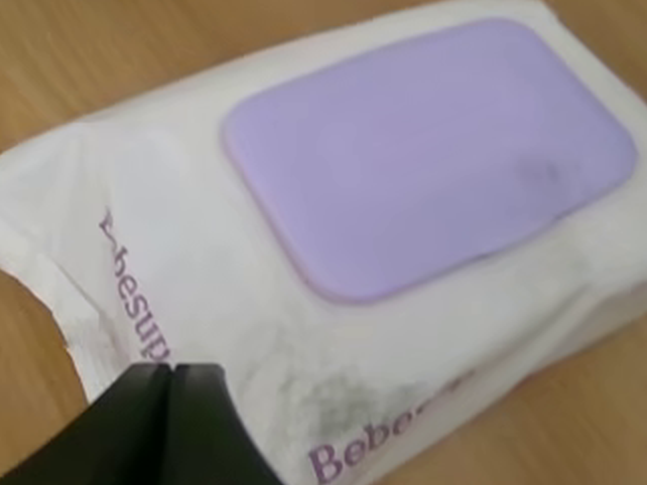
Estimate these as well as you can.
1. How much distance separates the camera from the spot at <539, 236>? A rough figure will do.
about 217 millimetres
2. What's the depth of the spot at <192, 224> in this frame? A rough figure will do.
about 201 millimetres
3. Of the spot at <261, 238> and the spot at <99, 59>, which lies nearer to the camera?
the spot at <261, 238>
